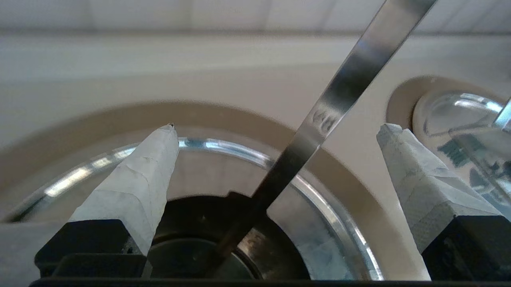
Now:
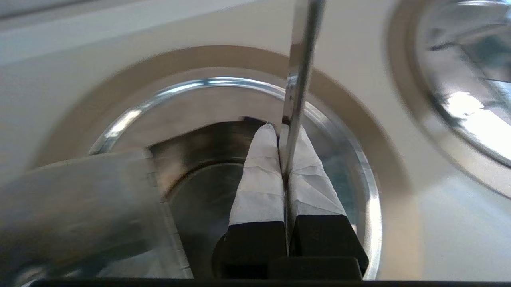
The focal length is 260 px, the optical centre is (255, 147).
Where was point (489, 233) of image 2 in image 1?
out of view
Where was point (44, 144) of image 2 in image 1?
out of view
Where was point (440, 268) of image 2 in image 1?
out of view
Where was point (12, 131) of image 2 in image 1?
out of view
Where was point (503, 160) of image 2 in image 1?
out of view
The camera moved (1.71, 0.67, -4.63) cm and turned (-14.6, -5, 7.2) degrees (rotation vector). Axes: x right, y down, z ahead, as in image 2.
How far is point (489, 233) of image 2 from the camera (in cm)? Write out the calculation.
Same point in image 1: out of view, so can't triangulate
Estimated depth ≈ 22.2 cm
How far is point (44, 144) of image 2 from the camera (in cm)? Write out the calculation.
Same point in image 1: out of view, so can't triangulate
Estimated depth ≈ 21.5 cm
